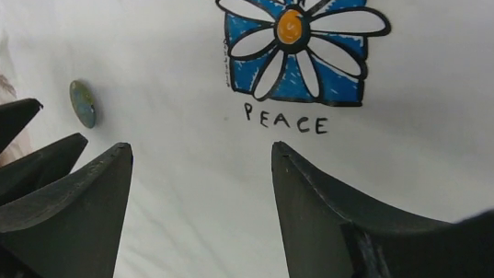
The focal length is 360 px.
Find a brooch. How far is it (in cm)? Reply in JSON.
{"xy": [85, 103], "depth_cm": 30.3}
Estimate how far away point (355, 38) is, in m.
0.150
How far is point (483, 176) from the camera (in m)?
0.136
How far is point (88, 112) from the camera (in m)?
0.303
